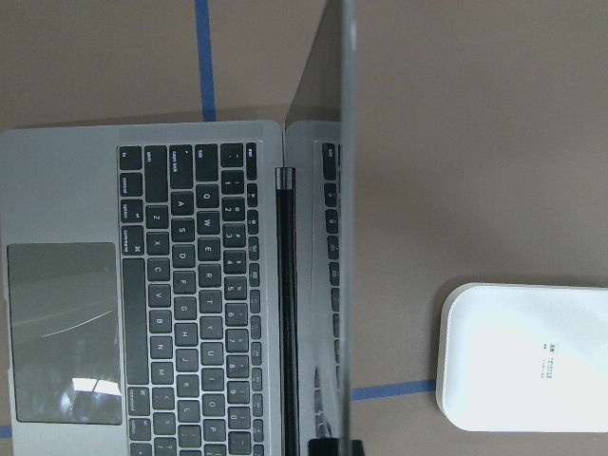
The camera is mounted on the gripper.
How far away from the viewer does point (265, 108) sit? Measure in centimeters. 34.1 cm
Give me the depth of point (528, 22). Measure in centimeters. 35.5 cm
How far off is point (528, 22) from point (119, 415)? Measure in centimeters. 44.5 cm
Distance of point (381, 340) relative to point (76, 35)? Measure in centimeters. 33.6 cm
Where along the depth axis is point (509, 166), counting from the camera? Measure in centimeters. 36.0 cm
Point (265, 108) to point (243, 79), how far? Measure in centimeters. 2.9 cm
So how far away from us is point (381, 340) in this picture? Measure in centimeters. 36.0 cm
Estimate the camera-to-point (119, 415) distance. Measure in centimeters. 33.1 cm
